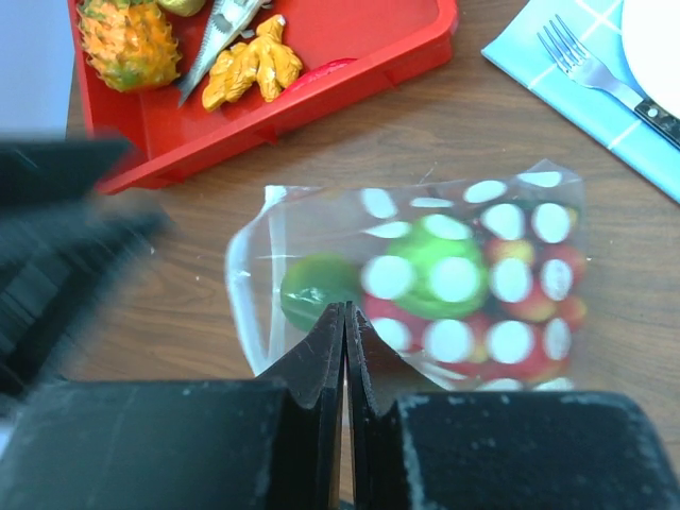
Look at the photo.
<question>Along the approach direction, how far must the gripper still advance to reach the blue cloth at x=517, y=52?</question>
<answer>The blue cloth: 29 cm.</answer>
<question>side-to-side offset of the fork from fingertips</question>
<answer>Roughly 19 cm right for the fork.</answer>
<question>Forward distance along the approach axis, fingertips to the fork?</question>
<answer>27 cm from the fingertips.</answer>
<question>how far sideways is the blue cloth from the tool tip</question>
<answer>15 cm right.</answer>
